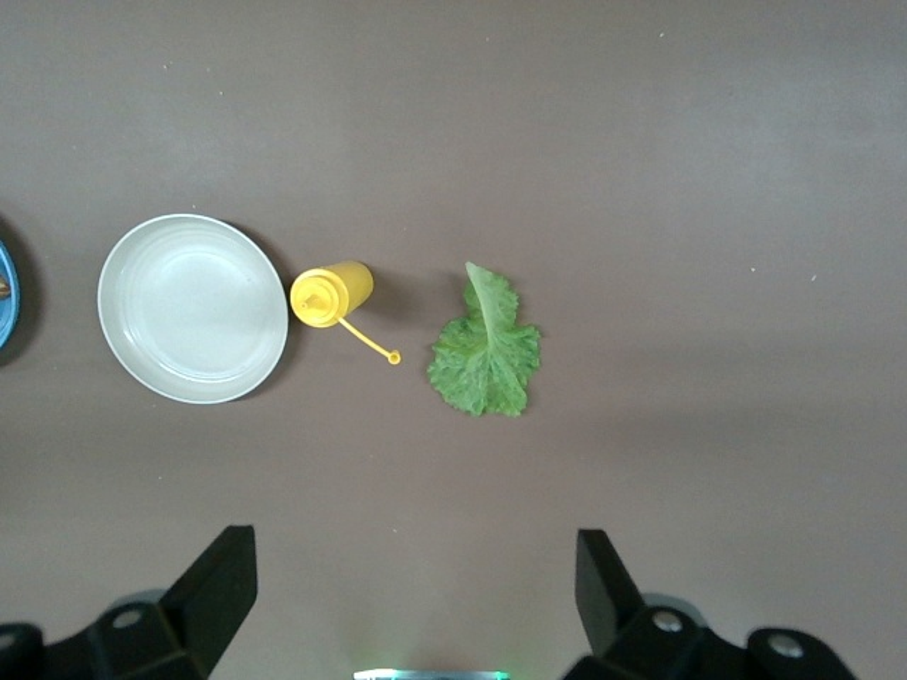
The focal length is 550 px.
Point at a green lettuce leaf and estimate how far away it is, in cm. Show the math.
Location: (483, 367)
Edges: (465, 410), (514, 292)
Size in pixels = √((514 - 465)² + (410 - 292)²) = 128 px
Actual size ≈ 13.7 cm
Distance = focal length × actual size / size in pixels = 550 × 13.7 / 128 = 58.9 cm
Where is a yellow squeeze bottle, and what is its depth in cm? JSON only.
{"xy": [326, 293], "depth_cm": 42.9}
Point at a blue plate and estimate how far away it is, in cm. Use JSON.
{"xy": [10, 303], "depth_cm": 57.2}
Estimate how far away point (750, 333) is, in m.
0.58
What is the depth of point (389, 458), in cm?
61.9
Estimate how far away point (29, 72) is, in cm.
53.9
